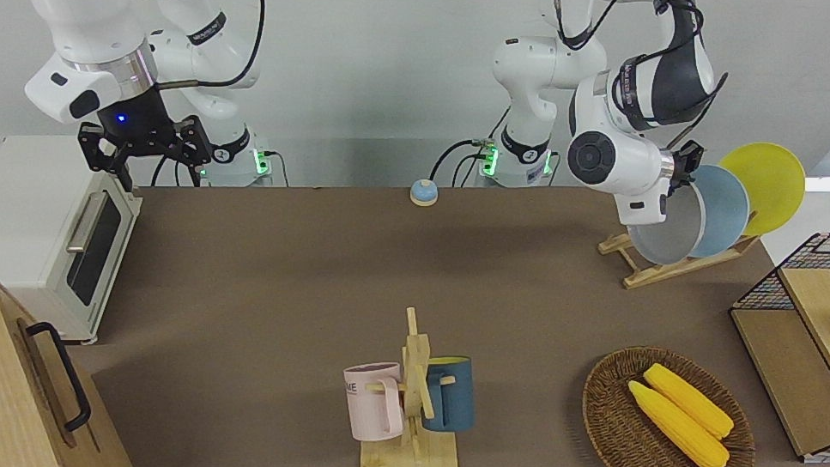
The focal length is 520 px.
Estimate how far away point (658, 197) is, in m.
0.797
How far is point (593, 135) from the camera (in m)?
0.713
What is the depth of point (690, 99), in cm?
66.9
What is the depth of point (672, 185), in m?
0.847
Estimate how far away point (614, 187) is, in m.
0.741
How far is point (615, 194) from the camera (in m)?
0.839
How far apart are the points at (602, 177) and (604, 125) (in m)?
0.070
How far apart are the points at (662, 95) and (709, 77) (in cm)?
5.9
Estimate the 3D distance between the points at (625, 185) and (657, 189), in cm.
8.3
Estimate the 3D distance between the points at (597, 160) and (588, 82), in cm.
13.0
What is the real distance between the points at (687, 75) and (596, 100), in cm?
11.3
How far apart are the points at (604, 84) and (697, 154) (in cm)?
25.4
